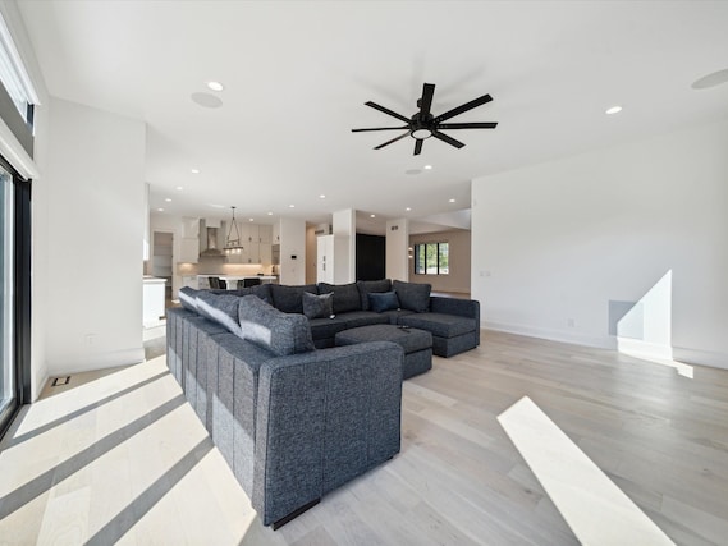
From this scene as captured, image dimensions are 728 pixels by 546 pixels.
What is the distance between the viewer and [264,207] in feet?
27.5

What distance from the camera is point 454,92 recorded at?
2.83 m

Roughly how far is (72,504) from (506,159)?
18.4ft

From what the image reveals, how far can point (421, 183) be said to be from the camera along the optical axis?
6066mm

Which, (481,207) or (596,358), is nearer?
(596,358)

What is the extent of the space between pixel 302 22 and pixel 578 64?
222 centimetres

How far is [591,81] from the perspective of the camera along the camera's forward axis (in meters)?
2.66

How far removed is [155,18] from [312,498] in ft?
10.0

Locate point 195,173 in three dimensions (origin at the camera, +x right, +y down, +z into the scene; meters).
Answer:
(-3.05, -1.80, 5.41)

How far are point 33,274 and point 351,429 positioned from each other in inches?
117

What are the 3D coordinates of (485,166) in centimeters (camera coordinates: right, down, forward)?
(205, -179, 503)

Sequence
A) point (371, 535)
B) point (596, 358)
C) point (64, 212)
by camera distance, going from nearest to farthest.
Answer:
point (371, 535) < point (64, 212) < point (596, 358)

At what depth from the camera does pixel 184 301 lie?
310 centimetres

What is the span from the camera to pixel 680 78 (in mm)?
2638

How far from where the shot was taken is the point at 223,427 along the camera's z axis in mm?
1677

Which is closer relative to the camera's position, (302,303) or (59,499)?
(59,499)

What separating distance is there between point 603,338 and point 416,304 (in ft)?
8.71

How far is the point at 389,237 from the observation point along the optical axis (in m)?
10.4

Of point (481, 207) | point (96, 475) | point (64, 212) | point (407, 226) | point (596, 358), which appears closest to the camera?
point (96, 475)

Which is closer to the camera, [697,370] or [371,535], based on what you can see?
[371,535]

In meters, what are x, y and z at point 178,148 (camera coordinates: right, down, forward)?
(-2.65, -1.77, 4.29)

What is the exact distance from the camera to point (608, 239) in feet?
13.9

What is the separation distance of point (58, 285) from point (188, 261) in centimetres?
704
